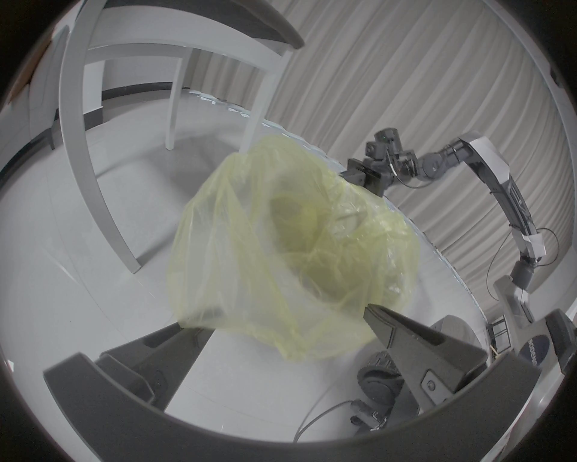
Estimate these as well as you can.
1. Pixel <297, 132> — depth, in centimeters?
121.4 cm
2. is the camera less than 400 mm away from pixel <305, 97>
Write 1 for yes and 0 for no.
0
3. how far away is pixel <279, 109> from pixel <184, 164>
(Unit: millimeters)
1096 mm
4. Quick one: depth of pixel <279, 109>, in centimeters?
113.9 cm
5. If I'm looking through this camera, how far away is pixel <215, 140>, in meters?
0.660 m
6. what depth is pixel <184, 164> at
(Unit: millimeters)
467 mm
